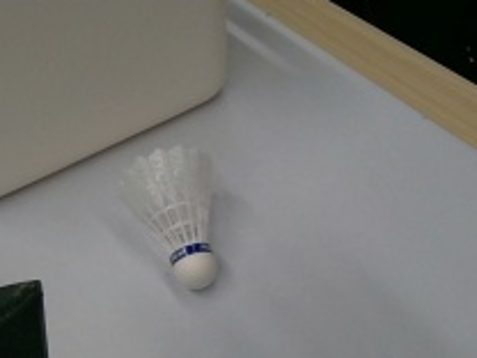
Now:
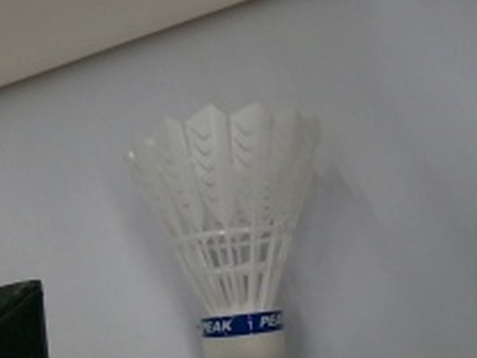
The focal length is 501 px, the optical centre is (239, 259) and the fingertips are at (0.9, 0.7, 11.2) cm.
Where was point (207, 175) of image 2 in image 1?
[161, 180]
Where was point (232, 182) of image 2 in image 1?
[174, 181]
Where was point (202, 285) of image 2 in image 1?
[167, 238]
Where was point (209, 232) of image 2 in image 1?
[168, 207]
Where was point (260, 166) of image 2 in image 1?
[185, 172]
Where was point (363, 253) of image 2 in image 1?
[250, 225]
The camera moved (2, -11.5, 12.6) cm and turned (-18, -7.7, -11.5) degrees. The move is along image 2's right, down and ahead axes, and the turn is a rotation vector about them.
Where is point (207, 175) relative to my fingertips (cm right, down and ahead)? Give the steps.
In image 1: (161, 180)
Lens distortion: small
Corrected for the turn = (161, 180) rotated by (18, 7.7, 11.5) degrees = (260, -2)
Parallax in y = -2 - 175 = -177 px
Pixels from centre = -2 - 259 = -261 px
Depth = (focal length * move down - pixels from centre * move ahead) / parallax = (501 * (-11.5) - (-261) * 12.6) / (-177) = (-5761.5 - (-3288.6)) / (-177) = -2472.9 / (-177) = 14.0 cm
Right of the camera = (x - centre x) * depth / focal length = (207 - 239) * 14.0 / 501 = -0.9 cm
Down from the camera = (y - centre y) * depth / focal length = (175 - 259) * 14.0 / 501 = -2.3 cm
Offset = (right, down, depth) - fingertips = (-0.9, -2.3, 14.0) - (0.9, 0.7, 11.2) = (-1.8, -3.0, 2.8) cm
Between the fingers? no
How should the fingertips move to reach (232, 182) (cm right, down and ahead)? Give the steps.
In image 1: (174, 181)
Lens distortion: small
Corrected for the turn = (174, 181) rotated by (18, 7.7, 11.5) degrees = (274, 1)
Parallax in y = 1 - 182 = -181 px
Pixels from centre = 1 - 259 = -258 px
Depth = (focal length * move down - pixels from centre * move ahead) / parallax = (501 * (-11.5) - (-258) * 12.6) / (-181) = (-5761.5 - (-3250.8)) / (-181) = -2510.7 / (-181) = 13.9 cm
Right of the camera = (x - centre x) * depth / focal length = (232 - 239) * 13.9 / 501 = -0.2 cm
Down from the camera = (y - centre y) * depth / focal length = (182 - 259) * 13.9 / 501 = -2.1 cm
Offset = (right, down, depth) - fingertips = (-0.2, -2.1, 13.9) - (0.9, 0.7, 11.2) = (-1.1, -2.8, 2.7) cm
Between the fingers? no
